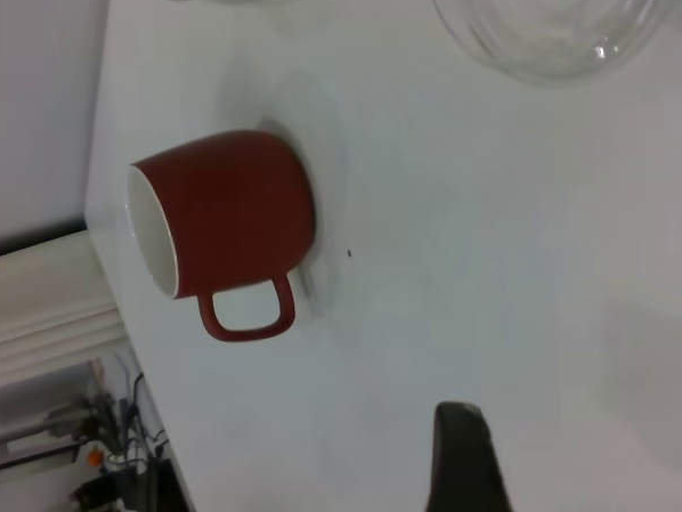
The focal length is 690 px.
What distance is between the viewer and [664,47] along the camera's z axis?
202mm

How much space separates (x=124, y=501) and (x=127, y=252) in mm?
1552

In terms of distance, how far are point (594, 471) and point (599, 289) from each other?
77mm

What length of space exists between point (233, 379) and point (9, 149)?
15.84 inches

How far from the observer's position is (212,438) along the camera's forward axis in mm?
749

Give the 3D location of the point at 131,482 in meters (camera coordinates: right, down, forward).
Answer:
(-0.575, 0.625, 1.906)

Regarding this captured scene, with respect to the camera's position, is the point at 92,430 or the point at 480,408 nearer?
the point at 480,408

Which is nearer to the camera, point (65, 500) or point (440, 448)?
point (440, 448)

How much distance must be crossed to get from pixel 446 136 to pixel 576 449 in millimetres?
137

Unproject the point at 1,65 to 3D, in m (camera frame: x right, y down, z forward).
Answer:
(-0.324, -0.182, 0.666)

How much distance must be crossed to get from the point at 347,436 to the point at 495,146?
0.831 feet

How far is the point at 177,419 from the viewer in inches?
34.20

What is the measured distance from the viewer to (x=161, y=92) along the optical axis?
0.573 m

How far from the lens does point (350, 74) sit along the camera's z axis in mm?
337

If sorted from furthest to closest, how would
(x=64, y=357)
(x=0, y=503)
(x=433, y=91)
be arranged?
(x=0, y=503), (x=64, y=357), (x=433, y=91)

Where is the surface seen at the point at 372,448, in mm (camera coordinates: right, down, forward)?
(19, 120, 431)

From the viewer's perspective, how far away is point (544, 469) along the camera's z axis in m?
0.297

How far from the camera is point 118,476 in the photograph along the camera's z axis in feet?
7.000

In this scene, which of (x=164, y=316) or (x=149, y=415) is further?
(x=149, y=415)

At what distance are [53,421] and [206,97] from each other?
74.98 inches

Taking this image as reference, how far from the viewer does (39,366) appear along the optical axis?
983mm

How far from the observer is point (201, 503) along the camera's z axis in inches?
34.80

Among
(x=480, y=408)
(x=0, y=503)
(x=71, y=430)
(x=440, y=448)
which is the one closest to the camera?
(x=440, y=448)
